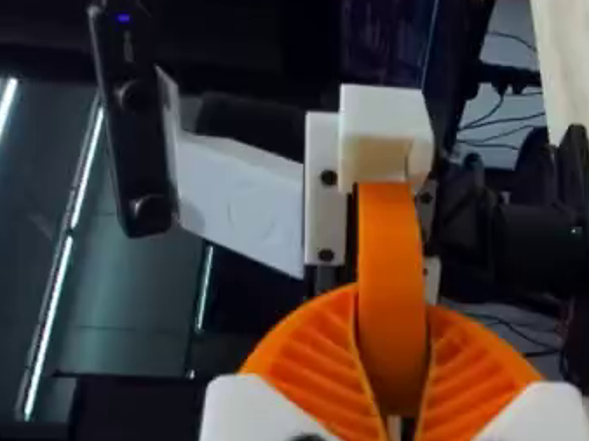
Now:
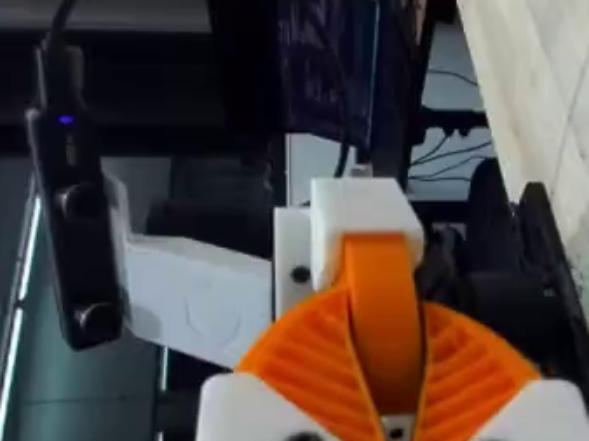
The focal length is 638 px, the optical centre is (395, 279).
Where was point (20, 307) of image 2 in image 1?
[70, 234]
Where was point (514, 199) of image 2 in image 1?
[555, 142]
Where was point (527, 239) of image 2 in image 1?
[562, 181]
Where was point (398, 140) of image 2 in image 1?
[448, 90]
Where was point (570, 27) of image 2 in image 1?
out of view
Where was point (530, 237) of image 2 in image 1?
[566, 180]
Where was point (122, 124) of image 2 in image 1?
[182, 62]
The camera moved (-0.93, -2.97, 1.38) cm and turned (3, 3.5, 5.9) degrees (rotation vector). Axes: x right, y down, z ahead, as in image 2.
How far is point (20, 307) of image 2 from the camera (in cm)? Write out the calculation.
In image 1: (70, 234)
Lens distortion: small
With the camera's turn undone = (70, 234) rotated by (-3, -3.5, -5.9) degrees = (18, 303)
Shift in y = 303 - 307 = -4 px, too small to triangulate
Depth by eye ≈ 320.1 cm
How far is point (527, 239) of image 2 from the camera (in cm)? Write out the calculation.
In image 1: (562, 181)
Lens distortion: small
With the camera's turn undone = (562, 181) rotated by (-3, -3.5, -5.9) degrees = (511, 202)
Shift in y = 202 - 239 = -37 px
Pixels from centre = 202 - 279 = -77 px
Depth = (focal length × move down - pixels from centre × move ahead) / shift = (638 × (-2.97) - (-77) × 1.38) / (-37) = (-1894.86 - (-106.26)) / (-37) = -1788.6 / (-37) = 48.3 cm
